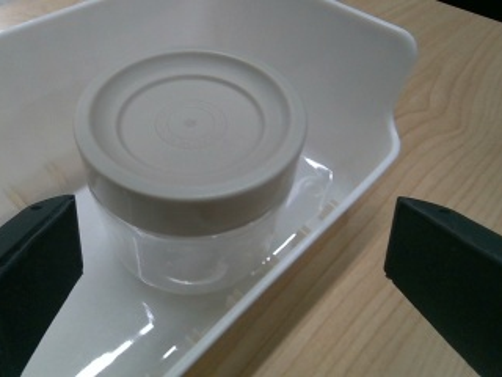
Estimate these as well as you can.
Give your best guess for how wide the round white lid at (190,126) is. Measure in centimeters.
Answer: 7.1 centimeters
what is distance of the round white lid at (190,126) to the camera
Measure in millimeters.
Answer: 118 millimeters
